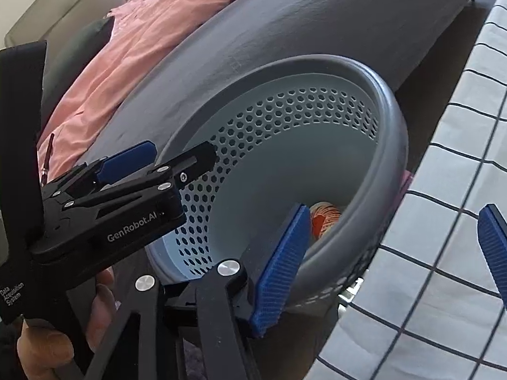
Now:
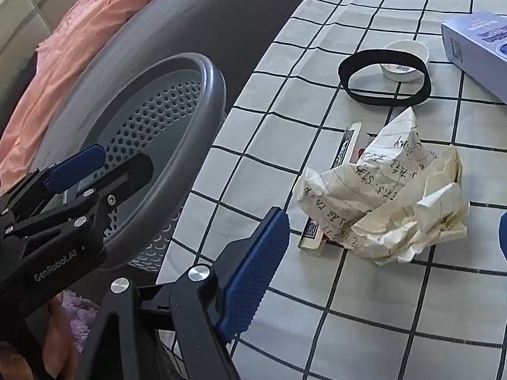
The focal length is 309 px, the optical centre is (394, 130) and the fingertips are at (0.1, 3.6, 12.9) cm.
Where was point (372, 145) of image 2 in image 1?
out of view
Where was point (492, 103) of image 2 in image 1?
out of view
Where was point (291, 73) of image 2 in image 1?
[500, 115]
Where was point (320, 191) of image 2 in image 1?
out of view
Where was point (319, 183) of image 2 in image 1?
out of view
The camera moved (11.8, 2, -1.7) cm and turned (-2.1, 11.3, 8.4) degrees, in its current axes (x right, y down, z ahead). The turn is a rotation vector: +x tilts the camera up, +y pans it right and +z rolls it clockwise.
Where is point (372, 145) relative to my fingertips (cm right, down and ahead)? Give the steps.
In image 1: out of view, so can't triangulate
Depth ≈ 15.8 cm
Right of the camera = (x − centre x) × depth / focal length = (372 − 394) × 15.8 / 309 = -1.1 cm
Down from the camera = (y − centre y) × depth / focal length = (145 − 130) × 15.8 / 309 = 0.8 cm
Offset = (right, down, depth) − fingertips = (-1.1, 0.8, 15.8) − (0.1, 3.6, 12.9) = (-1.2, -2.8, 2.9) cm
Would the fingertips close on that exact spot? no
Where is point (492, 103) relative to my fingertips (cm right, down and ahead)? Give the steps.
In image 1: out of view, so can't triangulate
Depth ≈ 20.9 cm
Right of the camera ≈ 6.8 cm
Down from the camera ≈ -1.9 cm
Offset = (right, down, depth) − fingertips = (6.8, -1.9, 20.9) − (0.1, 3.6, 12.9) = (6.7, -5.5, 8.0) cm
Would the fingertips close on that exact spot? no
